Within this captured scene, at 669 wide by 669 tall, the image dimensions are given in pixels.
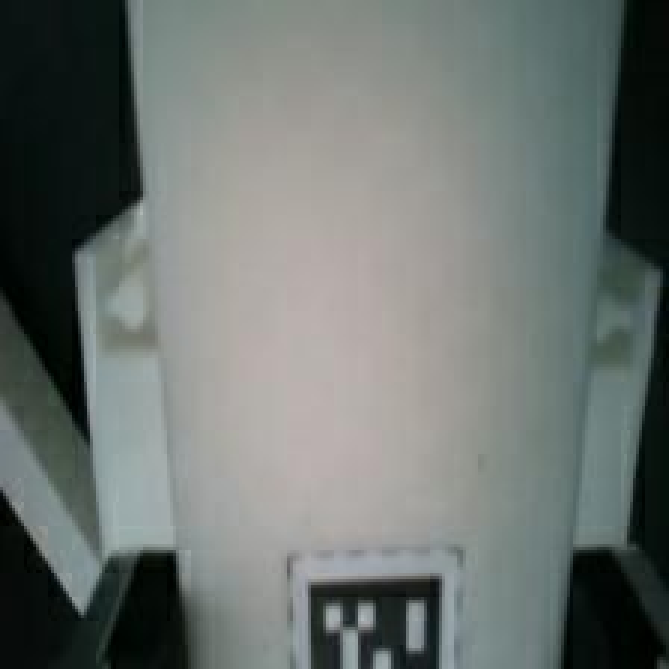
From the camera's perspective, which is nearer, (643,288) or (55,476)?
(643,288)

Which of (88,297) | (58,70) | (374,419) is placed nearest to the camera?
(374,419)

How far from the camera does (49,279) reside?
0.238m

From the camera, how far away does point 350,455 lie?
0.062 meters

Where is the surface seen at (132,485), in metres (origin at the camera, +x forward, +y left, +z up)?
(0.101, 0.044, -0.019)

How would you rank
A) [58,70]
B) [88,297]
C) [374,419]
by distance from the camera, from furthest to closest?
[58,70], [88,297], [374,419]

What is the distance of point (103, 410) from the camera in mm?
98

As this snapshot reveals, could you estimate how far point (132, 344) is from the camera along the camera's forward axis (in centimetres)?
9.6

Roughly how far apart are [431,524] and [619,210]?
21.3 cm

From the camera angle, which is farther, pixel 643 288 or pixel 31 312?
pixel 31 312

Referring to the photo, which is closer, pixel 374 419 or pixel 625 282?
pixel 374 419

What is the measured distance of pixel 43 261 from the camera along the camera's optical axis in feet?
0.777

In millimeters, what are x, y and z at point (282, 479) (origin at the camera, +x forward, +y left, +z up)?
(62, 8, -11)

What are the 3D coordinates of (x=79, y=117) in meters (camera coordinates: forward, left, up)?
(0.224, 0.123, 0.056)

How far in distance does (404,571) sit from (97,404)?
2.72 inches

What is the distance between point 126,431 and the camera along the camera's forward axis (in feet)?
0.325

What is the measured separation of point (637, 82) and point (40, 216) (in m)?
0.288

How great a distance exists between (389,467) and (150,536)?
0.211 feet

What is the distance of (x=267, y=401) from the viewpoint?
61mm

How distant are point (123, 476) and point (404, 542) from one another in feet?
0.217

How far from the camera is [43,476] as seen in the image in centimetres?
22.6

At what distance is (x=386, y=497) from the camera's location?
0.063m

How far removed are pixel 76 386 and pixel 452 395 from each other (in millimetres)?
242
